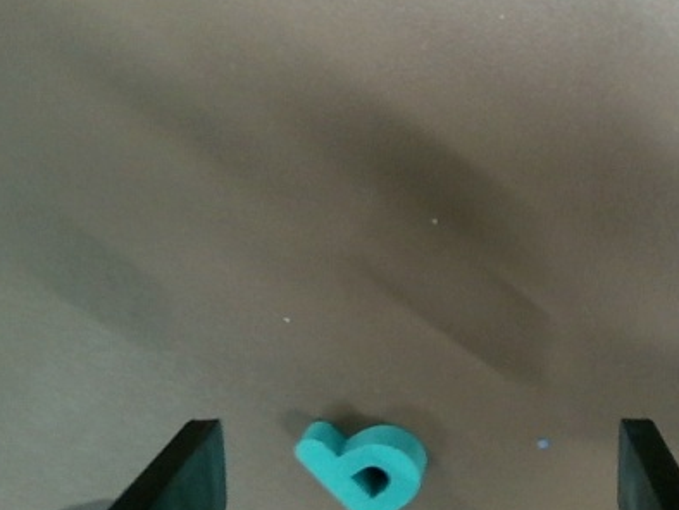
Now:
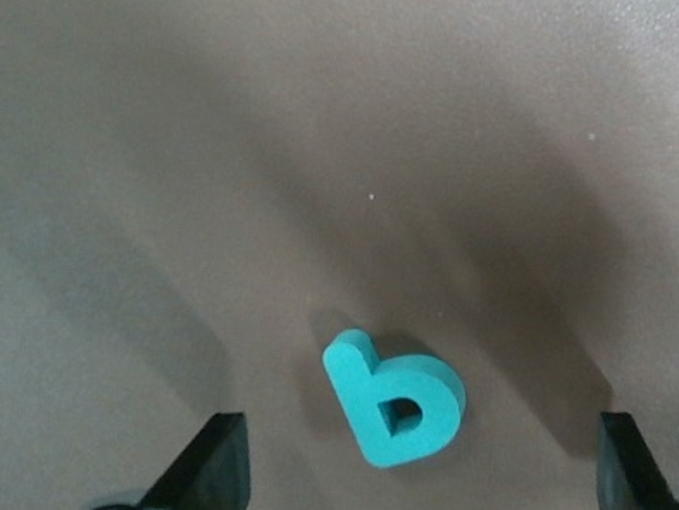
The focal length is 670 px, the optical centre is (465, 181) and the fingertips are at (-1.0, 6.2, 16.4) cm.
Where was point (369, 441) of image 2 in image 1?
[352, 502]
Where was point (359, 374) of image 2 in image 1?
[327, 458]
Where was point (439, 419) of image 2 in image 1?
[403, 477]
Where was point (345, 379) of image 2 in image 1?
[317, 464]
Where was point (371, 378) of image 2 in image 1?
[338, 458]
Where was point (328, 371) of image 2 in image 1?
[301, 461]
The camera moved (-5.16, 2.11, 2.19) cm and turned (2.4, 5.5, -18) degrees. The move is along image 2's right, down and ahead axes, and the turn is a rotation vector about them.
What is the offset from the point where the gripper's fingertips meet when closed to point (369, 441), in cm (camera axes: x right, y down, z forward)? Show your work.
Same point in image 1: (352, 502)
Lens distortion: small
With the camera's turn undone = (352, 502) rotated by (-2.4, -5.5, 18) degrees = (179, 483)
Shift in x = 179 - 369 = -190 px
Pixels from centre = 179 - 465 = -286 px
Depth = (focal length · move right - pixels from centre · move ahead) / shift = (670 · (-5.16) - (-286) · 2.19) / (-190) = (-3457.2 - (-626.34)) / (-190) = -2830.86 / (-190) = 14.9 cm
Right of the camera = (x - centre x) · depth / focal length = (369 - 465) · 14.9 / 670 = -2.1 cm
Down from the camera = (y - centre y) · depth / focal length = (441 - 181) · 14.9 / 670 = 5.8 cm
Offset = (right, down, depth) - fingertips = (-2.1, 5.8, 14.9) - (-1.0, 6.2, 16.4) = (-1.1, -0.4, -1.5) cm
Would closing now pinch that exact spot? yes
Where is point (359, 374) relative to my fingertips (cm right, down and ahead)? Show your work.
Same point in image 1: (327, 458)
Lens distortion: small
With the camera's turn undone = (327, 458) rotated by (-2.4, -5.5, 18) degrees = (168, 431)
Shift in x = 168 - 359 = -191 px
Pixels from centre = 168 - 465 = -297 px
Depth = (focal length · move right - pixels from centre · move ahead) / shift = (670 · (-5.16) - (-297) · 2.19) / (-191) = (-3457.2 - (-650.43)) / (-191) = -2806.77 / (-191) = 14.7 cm
Right of the camera = (x - centre x) · depth / focal length = (359 - 465) · 14.7 / 670 = -2.3 cm
Down from the camera = (y - centre y) · depth / focal length = (374 - 181) · 14.7 / 670 = 4.2 cm
Offset = (right, down, depth) - fingertips = (-2.3, 4.2, 14.7) - (-1.0, 6.2, 16.4) = (-1.3, -2.0, -1.7) cm
Would closing now pinch that exact spot? no
